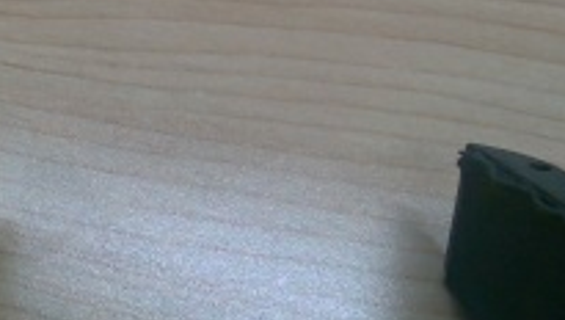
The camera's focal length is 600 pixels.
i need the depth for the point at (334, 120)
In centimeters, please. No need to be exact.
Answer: Around 12 cm.
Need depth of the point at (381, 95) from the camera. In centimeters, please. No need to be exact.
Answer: Around 13 cm.
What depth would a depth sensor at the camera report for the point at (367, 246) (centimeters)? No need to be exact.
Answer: Around 11 cm.
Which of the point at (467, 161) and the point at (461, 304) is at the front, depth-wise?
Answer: The point at (467, 161).
